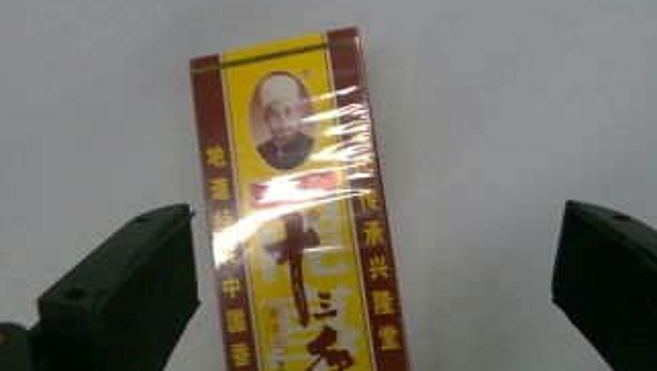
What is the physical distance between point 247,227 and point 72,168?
3.45 inches

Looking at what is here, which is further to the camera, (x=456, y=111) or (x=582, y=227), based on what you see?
(x=456, y=111)

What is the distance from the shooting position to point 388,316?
134 millimetres

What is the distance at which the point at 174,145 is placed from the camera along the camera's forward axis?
173 mm

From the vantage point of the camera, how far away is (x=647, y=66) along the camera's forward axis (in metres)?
0.155

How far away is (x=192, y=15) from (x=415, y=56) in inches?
3.51

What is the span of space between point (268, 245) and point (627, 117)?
0.132 metres

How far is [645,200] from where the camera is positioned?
15.1cm

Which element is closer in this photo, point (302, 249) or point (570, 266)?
point (570, 266)

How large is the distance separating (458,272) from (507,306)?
2.0cm

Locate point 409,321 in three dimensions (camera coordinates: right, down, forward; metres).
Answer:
(0.029, 0.049, 0.157)

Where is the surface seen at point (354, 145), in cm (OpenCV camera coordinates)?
(0.8, -1.3, 14.1)

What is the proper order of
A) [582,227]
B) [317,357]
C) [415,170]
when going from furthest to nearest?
[415,170] > [317,357] > [582,227]

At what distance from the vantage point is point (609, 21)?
158 millimetres

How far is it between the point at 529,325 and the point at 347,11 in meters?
0.132

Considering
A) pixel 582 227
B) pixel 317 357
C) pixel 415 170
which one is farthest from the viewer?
pixel 415 170

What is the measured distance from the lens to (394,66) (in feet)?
0.544

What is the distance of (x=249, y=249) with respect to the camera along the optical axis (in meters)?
0.141

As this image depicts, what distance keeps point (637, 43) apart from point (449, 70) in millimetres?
65

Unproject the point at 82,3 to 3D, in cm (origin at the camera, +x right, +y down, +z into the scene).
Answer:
(-10.2, -7.6, 18.4)

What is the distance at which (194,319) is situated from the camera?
0.166 metres

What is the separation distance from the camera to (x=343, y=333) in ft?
0.444

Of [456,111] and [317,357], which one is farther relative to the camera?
[456,111]
